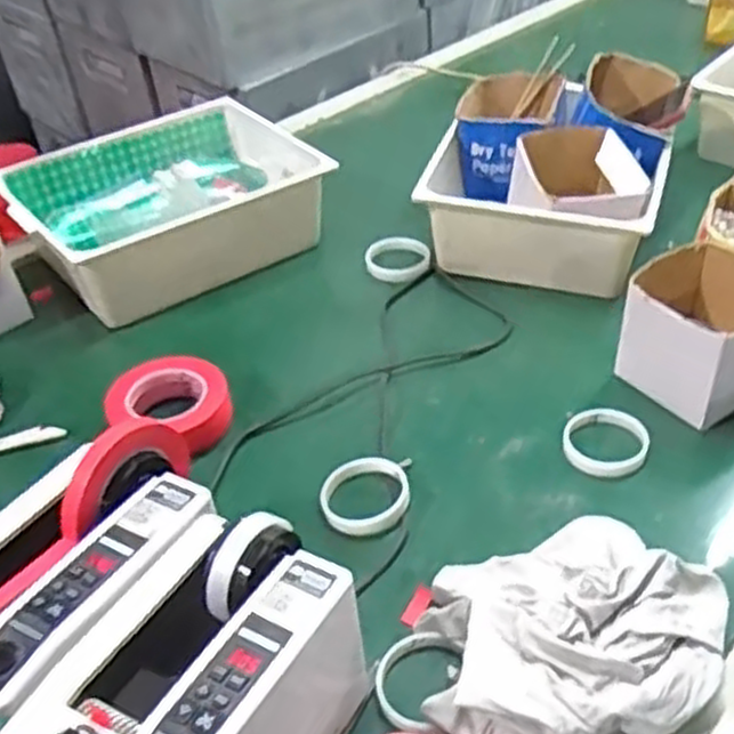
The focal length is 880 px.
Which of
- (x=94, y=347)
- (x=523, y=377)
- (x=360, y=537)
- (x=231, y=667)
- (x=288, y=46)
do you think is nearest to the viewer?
(x=231, y=667)

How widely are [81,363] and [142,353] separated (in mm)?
70

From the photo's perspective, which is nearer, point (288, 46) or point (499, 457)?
point (499, 457)

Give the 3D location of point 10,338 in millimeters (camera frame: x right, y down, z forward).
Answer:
(-430, -31, 1102)

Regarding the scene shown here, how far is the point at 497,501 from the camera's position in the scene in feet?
2.71

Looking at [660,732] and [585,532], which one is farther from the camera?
[585,532]

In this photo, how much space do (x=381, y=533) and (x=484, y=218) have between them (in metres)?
0.45

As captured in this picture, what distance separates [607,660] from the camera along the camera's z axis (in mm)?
614

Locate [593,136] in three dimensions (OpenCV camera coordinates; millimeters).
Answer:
(285, -288, 1111)

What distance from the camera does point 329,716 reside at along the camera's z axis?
0.62m

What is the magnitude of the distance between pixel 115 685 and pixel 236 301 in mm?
624

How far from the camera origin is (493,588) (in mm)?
704

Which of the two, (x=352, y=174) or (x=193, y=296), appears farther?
(x=352, y=174)

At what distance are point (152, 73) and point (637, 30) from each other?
3.289 feet

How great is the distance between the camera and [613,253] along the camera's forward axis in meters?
1.04

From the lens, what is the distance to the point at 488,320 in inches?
41.31

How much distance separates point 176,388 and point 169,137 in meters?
0.48

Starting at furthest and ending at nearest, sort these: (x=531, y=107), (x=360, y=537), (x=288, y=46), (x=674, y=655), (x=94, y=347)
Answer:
(x=288, y=46)
(x=531, y=107)
(x=94, y=347)
(x=360, y=537)
(x=674, y=655)

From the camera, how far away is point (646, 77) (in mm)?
1185

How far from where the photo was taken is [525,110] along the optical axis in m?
1.27

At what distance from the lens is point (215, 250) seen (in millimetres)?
1116

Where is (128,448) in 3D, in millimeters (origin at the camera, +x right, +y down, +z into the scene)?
(-183, 64, 687)

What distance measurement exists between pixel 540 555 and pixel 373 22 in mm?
1492
